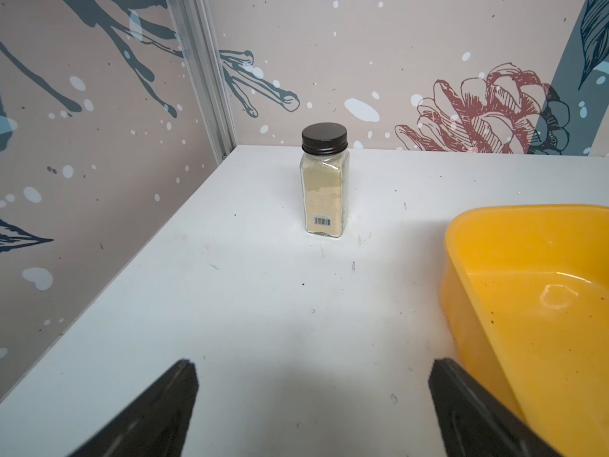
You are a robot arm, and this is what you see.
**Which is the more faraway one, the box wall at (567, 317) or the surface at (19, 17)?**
That's the surface at (19, 17).

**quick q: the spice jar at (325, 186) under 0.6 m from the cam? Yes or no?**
Yes

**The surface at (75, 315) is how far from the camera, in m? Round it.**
Close to 0.30 m.

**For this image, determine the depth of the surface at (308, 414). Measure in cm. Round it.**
The depth is 17 cm.

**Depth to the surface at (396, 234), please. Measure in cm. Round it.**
About 28 cm.

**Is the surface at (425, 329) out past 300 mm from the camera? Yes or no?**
No

